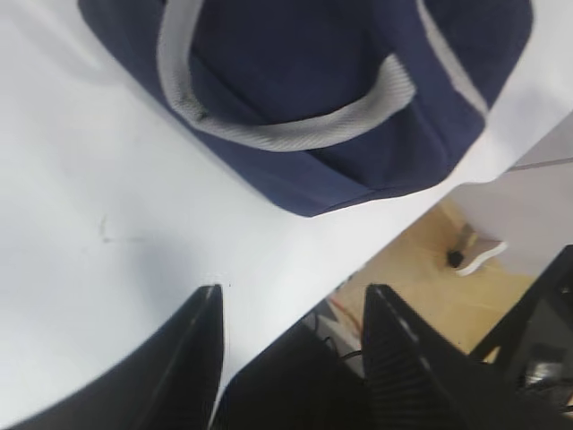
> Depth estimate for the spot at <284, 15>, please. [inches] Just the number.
7.6
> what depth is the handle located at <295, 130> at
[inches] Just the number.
8.8
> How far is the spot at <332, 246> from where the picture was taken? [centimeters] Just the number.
41.1
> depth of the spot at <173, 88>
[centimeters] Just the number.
22.8
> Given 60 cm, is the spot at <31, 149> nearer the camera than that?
yep
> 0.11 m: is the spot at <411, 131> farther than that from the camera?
yep
